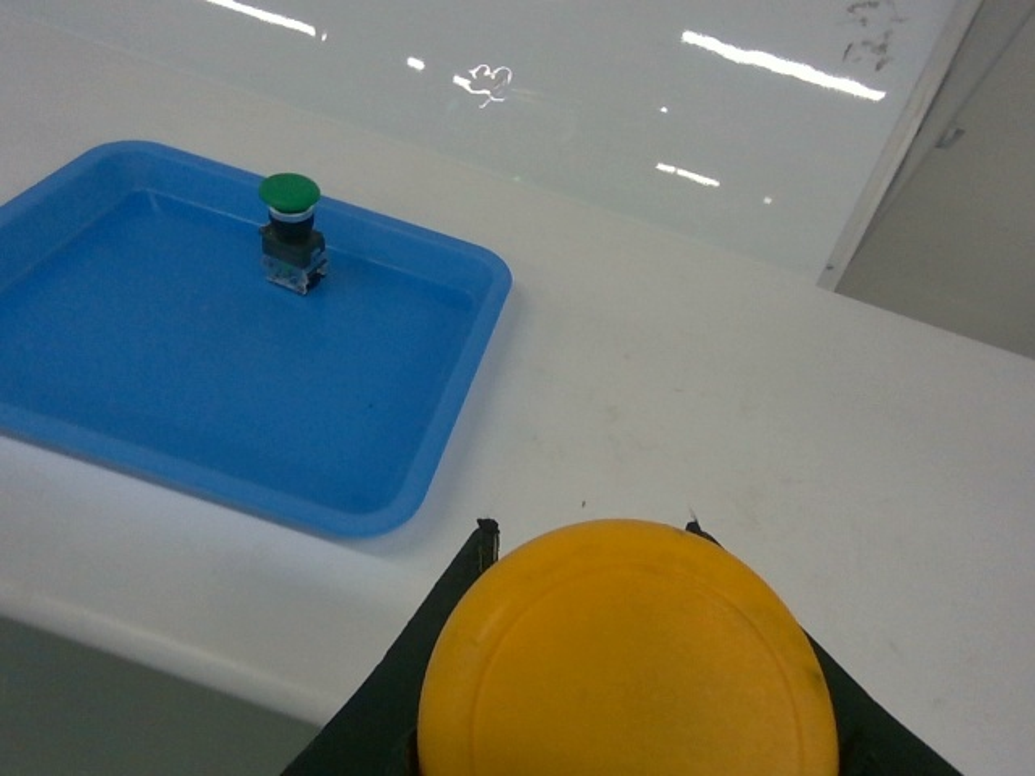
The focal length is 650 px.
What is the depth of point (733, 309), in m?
0.565
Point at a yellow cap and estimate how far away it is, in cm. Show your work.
Pixel: (620, 647)
Opposite edges: (435, 648), (809, 648)
Span in pixels = 809 - 435 = 374 px
True span ~ 4.0 cm
Depth = focal length * true span / span in pixels = 650 * 4.0 / 374 = 7.0 cm
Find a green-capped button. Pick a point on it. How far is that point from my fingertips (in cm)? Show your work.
Where the fingertips would meet: at (585, 552), depth ~ 10.1 cm
Green-capped button: at (288, 193), depth ~ 40.9 cm
Ahead = object depth - fingertip depth = 40.9 - 10.1 = 30.8 cm
Right of the fingertips ~ -16.1 cm
Down from the fingertips ~ -15.8 cm
Total distance = sqrt(ahead**2 + right**2 + down**2) = sqrt(30.8**2 + (-16.1)**2 + (-15.8)**2) = 38.2 cm
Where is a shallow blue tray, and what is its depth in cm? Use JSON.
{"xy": [156, 362], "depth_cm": 39.5}
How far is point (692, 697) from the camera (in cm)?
6.1
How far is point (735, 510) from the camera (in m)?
0.426
